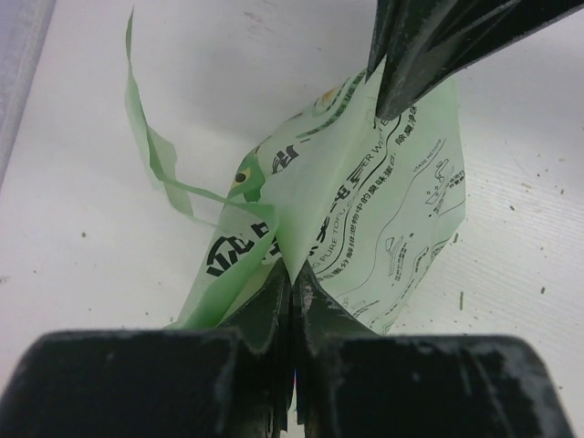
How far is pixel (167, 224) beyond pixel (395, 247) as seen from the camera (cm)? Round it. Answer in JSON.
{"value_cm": 18}

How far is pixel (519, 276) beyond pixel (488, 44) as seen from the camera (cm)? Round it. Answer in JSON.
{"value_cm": 18}

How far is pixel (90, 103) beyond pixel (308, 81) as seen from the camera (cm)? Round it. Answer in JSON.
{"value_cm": 5}

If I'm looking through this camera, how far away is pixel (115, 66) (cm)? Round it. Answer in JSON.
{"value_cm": 38}

